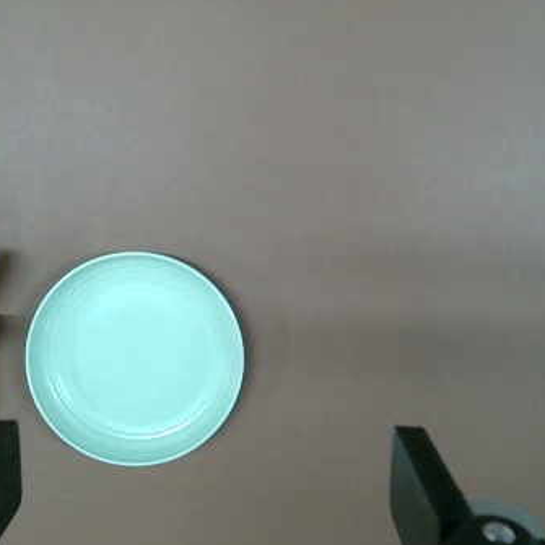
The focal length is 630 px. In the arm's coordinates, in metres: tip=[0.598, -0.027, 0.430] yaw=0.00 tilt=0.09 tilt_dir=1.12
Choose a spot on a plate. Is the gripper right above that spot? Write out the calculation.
Plate: at (135, 337)
Where the gripper would land: (221, 284)
Error right in the picture ≈ -0.081 m
Error up in the picture ≈ -0.047 m
Picture right, in the arm's axes = (cos(yaw), sin(yaw)) = (cos(0.00), sin(0.00)) = (1.000, 0.000)
Picture up, in the arm's axes = (-sin(yaw), cos(yaw)) = (0.000, 1.000)
Move = error right * picture right + error up * picture up = -0.081 * (1.000, 0.000) + (-0.047) * (0.000, 1.000) = (-0.081, -0.047) m
Goal = tip + move = (0.598, -0.027) + (-0.081, -0.047) = (0.517, -0.074) m
Length of the move = sqrt((-0.081)^2 + (-0.047)^2) = 0.094 m
Lined up (within 0.02 m)? 0.094 >= 0.02, so no
